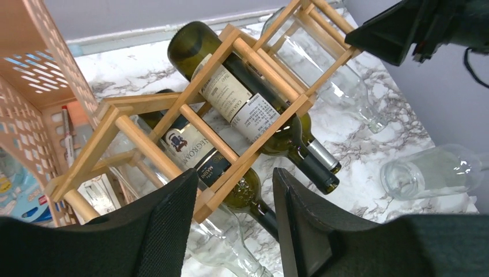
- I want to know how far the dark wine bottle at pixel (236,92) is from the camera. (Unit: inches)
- 12.3 inches
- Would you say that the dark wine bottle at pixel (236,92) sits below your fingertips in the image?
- no
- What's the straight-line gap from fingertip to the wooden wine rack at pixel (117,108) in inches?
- 5.0 inches
